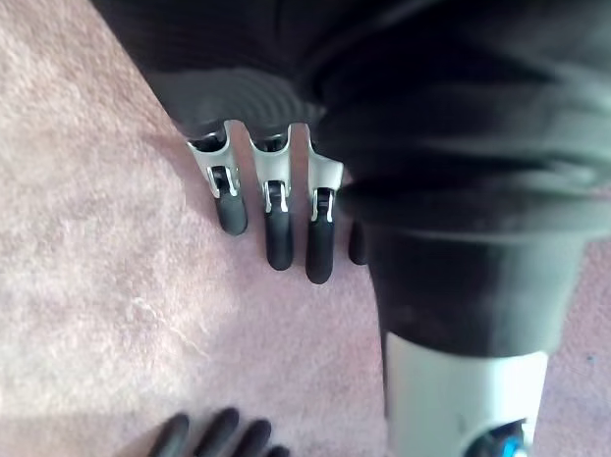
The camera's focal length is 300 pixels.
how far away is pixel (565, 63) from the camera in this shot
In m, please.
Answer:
I'd estimate 0.041 m.
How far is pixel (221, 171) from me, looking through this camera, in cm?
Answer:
It's about 13.9 cm away.
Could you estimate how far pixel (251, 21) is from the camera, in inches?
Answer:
That's 2.1 in.
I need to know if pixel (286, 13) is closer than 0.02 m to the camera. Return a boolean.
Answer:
false
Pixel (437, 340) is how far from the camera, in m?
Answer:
The camera is 0.059 m from pixel (437, 340).
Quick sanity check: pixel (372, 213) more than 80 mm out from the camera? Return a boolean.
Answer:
false
